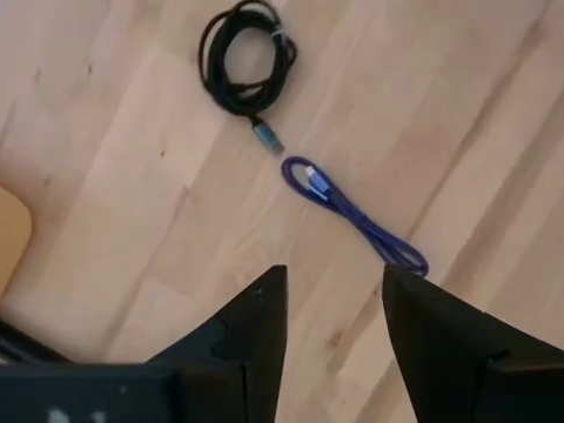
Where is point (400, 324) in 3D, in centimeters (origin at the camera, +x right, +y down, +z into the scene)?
(2.8, 2.7, 8.9)

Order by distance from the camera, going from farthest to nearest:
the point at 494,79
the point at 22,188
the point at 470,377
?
the point at 22,188
the point at 494,79
the point at 470,377

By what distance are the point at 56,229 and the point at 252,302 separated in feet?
1.181

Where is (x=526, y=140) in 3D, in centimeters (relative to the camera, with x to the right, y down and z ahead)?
(20.6, -6.0, 30.7)

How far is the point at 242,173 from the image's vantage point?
343 mm

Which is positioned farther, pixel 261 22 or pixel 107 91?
pixel 107 91

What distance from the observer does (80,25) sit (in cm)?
35.1

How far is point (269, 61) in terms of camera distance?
331mm

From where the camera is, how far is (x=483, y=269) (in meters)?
0.322

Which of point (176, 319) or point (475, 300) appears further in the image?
point (176, 319)

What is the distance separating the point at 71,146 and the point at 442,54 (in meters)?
0.341

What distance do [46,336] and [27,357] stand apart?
0.077 ft

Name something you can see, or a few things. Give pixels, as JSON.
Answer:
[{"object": "blue-purple cable", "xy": [356, 216]}, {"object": "coiled black cable", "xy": [242, 61]}]

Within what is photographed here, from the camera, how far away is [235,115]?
13.36 inches

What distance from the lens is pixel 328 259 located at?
0.339 m

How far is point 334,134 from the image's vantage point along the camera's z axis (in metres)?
0.329

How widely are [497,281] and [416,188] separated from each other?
4.26 inches

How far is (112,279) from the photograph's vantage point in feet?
1.209
